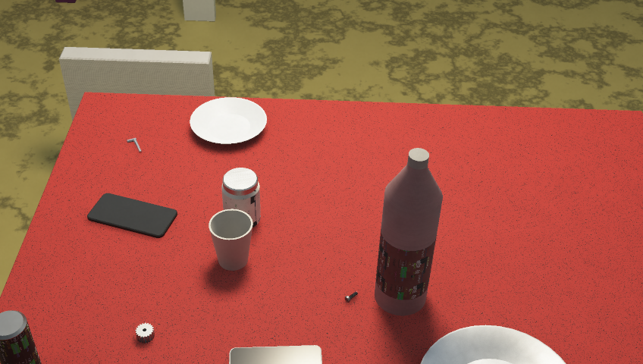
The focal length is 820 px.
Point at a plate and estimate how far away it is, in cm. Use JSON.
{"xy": [228, 120], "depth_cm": 174.9}
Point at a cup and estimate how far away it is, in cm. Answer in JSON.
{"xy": [231, 227], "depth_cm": 144.3}
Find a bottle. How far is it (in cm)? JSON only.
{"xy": [408, 236], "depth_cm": 124.7}
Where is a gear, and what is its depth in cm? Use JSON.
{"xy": [145, 333], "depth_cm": 130.9}
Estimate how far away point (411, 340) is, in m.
1.332
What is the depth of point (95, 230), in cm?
149.9
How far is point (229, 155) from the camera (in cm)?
166.9
